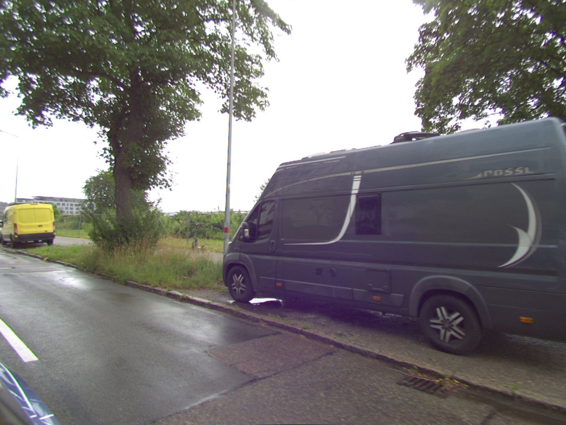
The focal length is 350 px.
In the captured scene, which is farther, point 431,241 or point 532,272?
point 431,241

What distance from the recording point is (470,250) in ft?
13.2

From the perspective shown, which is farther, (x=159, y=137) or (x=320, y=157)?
(x=159, y=137)

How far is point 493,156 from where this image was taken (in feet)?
12.9

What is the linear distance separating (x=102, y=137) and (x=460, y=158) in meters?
15.5

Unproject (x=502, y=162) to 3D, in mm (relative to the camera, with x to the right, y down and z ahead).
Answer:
(2463, -545, 3853)

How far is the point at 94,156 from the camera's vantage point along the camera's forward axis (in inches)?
500

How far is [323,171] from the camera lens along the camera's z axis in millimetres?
5577

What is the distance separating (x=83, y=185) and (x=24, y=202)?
5271 cm

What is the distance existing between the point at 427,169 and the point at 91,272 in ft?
33.8

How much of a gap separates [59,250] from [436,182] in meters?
16.0

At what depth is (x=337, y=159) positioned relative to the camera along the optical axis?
17.7 feet

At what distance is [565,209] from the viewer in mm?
3459

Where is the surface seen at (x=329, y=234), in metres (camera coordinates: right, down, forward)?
(0.72, 0.33, 5.39)

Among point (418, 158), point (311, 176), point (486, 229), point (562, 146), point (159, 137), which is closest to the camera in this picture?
point (562, 146)

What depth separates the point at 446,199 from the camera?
4290 mm

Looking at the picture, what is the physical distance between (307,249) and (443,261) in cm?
218

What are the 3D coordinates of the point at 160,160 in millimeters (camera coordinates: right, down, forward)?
(-4561, -1897, 13386)

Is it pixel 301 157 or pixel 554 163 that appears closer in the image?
pixel 554 163

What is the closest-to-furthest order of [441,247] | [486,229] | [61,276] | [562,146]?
[562,146]
[486,229]
[441,247]
[61,276]

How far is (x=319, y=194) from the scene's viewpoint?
18.2ft

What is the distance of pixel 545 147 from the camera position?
11.9 ft

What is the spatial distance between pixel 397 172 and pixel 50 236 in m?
23.0
